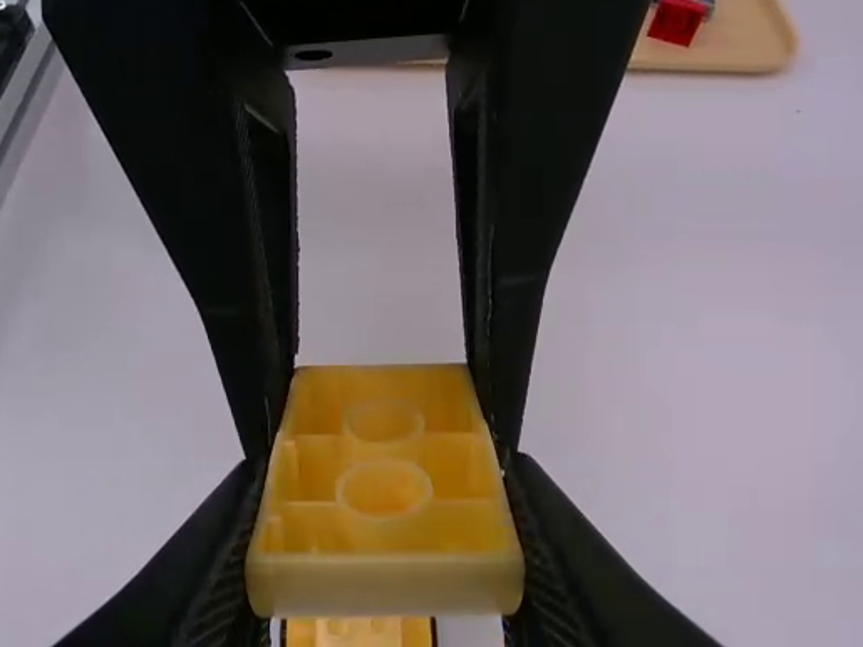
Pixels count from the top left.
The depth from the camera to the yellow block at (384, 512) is 0.088 metres.
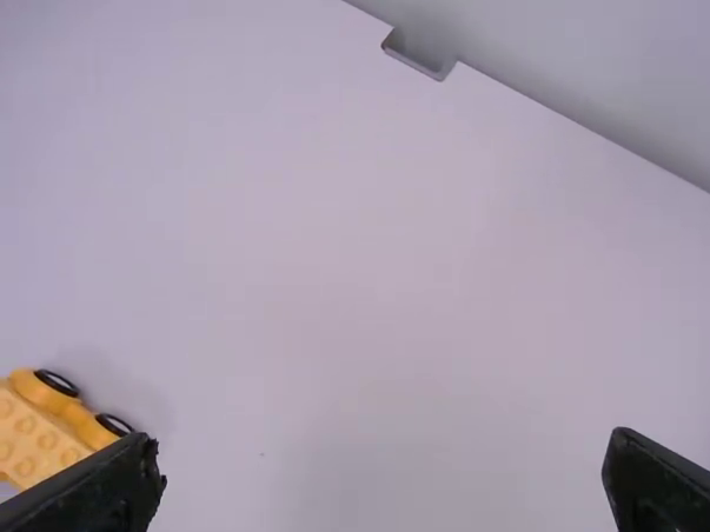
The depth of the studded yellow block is 0.254 metres.
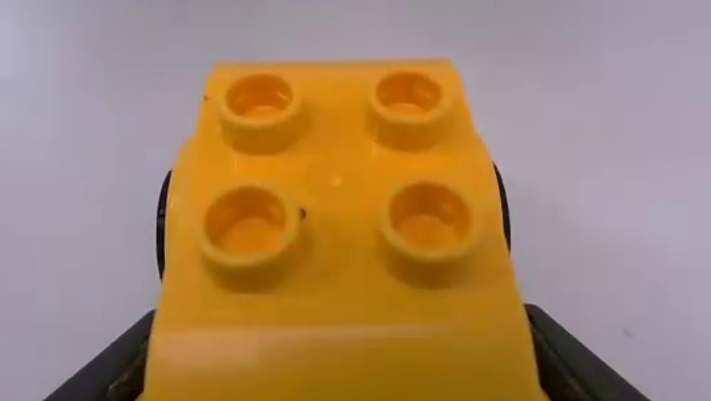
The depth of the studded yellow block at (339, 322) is 0.060 metres.
